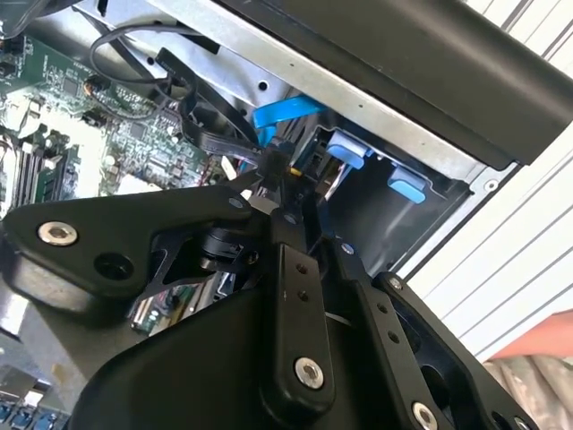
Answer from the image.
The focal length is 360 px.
the spot at pixel (221,150) or the spot at pixel (100,153) farther away	the spot at pixel (100,153)
the spot at pixel (457,201) range from camera	5.9 in
depth reading for the spot at pixel (58,36)	10.9 in
depth of the spot at pixel (316,60)	4.7 in
the spot at pixel (140,122) distance to camera	11.7 in
camera depth of the spot at pixel (549,219)	12.6 in
